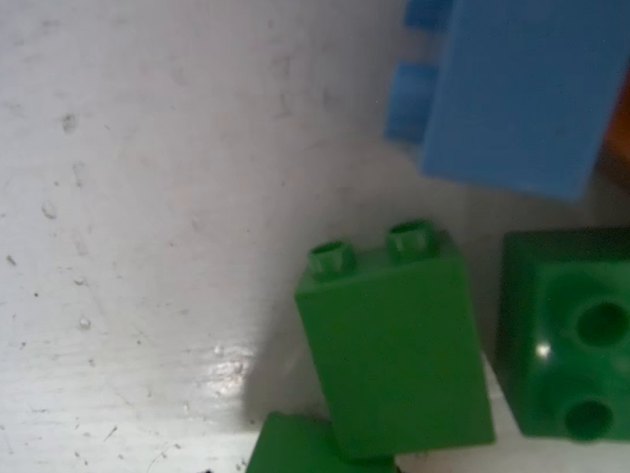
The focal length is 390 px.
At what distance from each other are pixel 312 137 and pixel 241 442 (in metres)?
0.079

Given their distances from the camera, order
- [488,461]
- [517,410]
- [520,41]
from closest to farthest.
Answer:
1. [520,41]
2. [517,410]
3. [488,461]

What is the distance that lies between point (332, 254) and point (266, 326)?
0.030m

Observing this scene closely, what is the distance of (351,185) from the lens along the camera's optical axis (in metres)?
0.084

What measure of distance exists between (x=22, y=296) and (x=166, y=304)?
0.142 feet

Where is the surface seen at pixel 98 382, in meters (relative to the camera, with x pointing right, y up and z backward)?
(-0.062, -0.040, -0.108)

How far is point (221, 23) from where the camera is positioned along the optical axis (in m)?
0.080

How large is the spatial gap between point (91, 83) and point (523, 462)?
12.9cm

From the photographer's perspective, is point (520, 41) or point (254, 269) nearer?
point (520, 41)

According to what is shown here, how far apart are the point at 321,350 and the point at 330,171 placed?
0.034 m

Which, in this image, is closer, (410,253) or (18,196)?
(410,253)

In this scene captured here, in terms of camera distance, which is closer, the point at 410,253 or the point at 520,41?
the point at 520,41

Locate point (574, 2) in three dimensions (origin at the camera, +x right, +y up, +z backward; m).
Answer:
(0.027, 0.023, -0.044)

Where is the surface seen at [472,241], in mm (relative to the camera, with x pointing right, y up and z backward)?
(32, -1, -82)

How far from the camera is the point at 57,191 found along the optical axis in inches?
3.73

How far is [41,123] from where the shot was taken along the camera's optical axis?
0.299 ft

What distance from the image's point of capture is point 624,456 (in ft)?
0.292

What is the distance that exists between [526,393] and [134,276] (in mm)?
89

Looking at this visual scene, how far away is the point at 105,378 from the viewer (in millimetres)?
108

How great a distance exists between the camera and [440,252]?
0.071 m

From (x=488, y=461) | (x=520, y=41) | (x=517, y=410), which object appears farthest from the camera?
(x=488, y=461)

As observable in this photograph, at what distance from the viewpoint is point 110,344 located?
10.4 centimetres

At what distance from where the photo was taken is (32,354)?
109 mm
